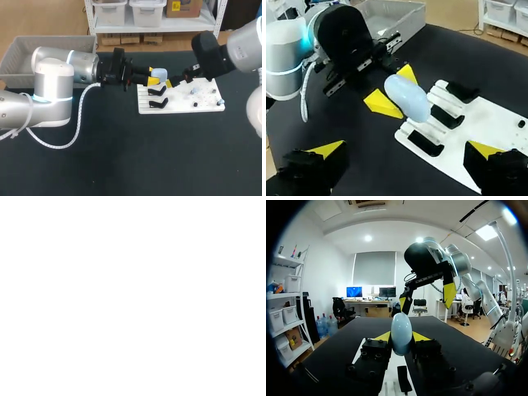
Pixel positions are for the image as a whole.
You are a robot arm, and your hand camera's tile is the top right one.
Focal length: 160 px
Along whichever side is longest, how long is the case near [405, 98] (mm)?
I make the case near [405, 98] about 57mm.

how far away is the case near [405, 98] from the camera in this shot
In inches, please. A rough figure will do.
6in.

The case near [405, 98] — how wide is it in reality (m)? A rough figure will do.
Best guess: 0.03m.

